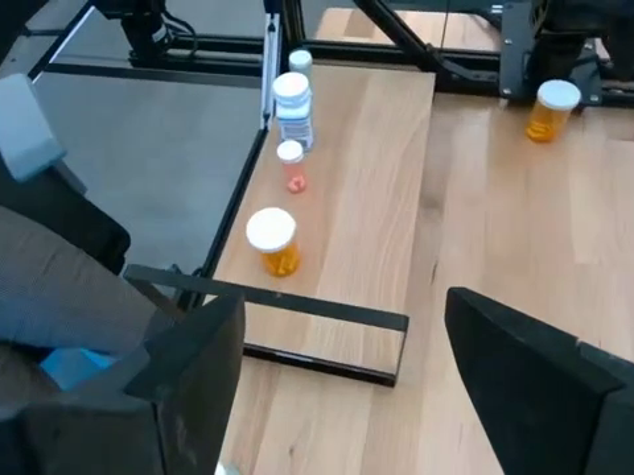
the surface at 250,441 depth from viewpoint	40.5cm
range to the surface at 370,218	46.4cm
distant one of the surface at 102,129, the surface at 587,372	the surface at 102,129
camera depth of the surface at 231,78	68.9cm
nearest to cam (the surface at 613,165|the surface at 165,214)	the surface at 613,165
